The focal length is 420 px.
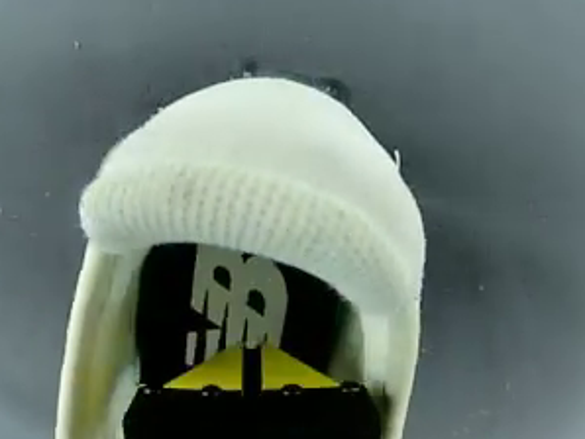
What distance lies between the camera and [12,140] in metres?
0.148

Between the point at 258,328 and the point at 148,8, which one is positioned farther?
the point at 148,8

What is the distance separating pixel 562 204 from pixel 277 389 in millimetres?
160

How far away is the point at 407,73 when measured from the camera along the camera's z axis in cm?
15.7

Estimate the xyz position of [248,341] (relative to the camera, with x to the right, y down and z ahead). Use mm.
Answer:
(-13, 38, 125)

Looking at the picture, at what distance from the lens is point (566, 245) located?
168 mm

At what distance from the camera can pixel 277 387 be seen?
0.086 m

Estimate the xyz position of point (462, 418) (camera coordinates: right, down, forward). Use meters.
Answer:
(0.083, 0.096, 0.171)

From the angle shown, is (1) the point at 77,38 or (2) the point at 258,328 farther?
(1) the point at 77,38

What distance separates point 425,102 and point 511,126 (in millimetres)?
44

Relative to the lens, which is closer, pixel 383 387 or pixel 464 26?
pixel 383 387

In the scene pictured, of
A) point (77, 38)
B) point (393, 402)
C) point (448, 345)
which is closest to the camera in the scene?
point (393, 402)

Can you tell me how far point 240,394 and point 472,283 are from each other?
0.122 metres

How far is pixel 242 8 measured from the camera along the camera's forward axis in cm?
15.0

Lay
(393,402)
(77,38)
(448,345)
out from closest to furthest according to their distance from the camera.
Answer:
(393,402), (77,38), (448,345)

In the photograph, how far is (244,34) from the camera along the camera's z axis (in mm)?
151

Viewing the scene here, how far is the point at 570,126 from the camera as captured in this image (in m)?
0.164

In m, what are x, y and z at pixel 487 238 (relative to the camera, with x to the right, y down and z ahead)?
(0.084, 0.009, 0.164)

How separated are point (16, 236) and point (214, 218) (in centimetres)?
13.4

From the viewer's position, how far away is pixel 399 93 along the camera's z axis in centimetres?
15.7

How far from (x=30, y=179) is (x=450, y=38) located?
0.622 ft

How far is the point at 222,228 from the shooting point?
70 mm

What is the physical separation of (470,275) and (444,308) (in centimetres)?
1.8
